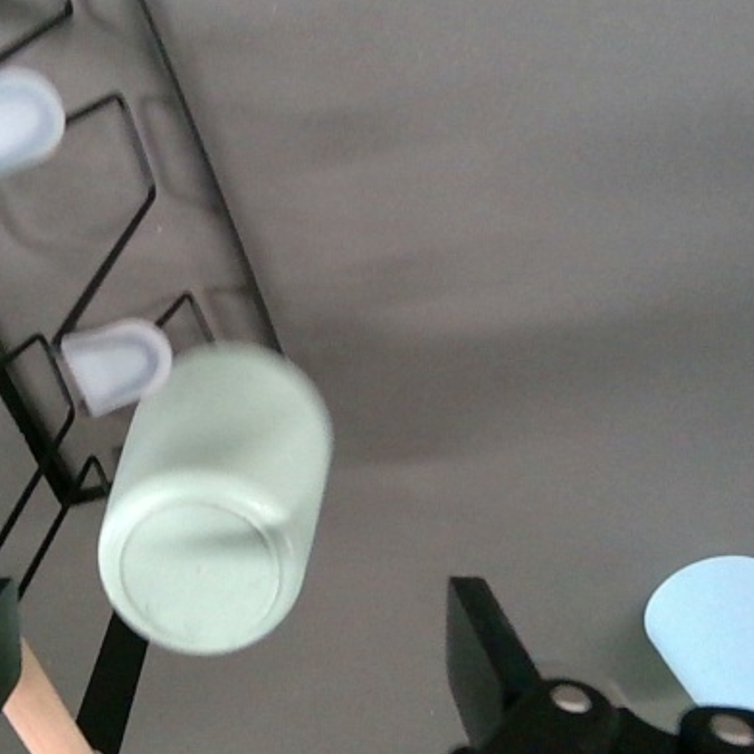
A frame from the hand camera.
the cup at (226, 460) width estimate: 66 mm
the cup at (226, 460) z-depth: 229 mm
